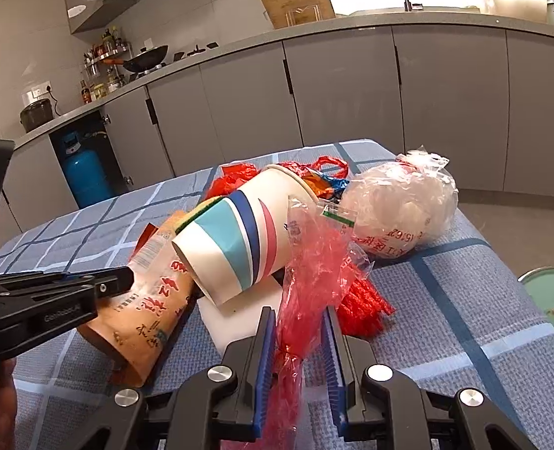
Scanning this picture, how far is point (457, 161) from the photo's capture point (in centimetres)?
102.2

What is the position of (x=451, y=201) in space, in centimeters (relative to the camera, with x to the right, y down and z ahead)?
(13.8, -2.0, 21.4)

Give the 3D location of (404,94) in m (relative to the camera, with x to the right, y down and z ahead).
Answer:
(0.458, -0.488, 0.979)

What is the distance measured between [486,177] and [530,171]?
0.20 meters

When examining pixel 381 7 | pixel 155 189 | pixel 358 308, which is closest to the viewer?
pixel 358 308

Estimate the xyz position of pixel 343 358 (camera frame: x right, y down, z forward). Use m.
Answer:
(0.019, 0.039, 0.081)

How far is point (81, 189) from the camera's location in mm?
1639

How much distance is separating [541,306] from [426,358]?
1.066 ft

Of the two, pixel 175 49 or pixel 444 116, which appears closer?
pixel 444 116

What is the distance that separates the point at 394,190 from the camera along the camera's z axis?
19.9 centimetres

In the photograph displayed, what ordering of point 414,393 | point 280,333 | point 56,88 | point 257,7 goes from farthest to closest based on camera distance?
point 56,88, point 257,7, point 280,333, point 414,393

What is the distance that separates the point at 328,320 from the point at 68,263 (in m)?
0.41

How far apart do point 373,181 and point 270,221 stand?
0.274 feet

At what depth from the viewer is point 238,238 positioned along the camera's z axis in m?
0.17

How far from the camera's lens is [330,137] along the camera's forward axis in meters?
1.20

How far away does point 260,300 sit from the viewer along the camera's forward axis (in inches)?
7.45

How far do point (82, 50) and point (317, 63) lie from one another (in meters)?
2.06

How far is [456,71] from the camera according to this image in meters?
0.84

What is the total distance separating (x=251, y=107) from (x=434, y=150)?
78.2cm

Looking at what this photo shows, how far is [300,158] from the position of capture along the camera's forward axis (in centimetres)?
46.8

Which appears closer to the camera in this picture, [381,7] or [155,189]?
[155,189]

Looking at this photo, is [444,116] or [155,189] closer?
[155,189]

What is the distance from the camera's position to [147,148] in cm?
165.2
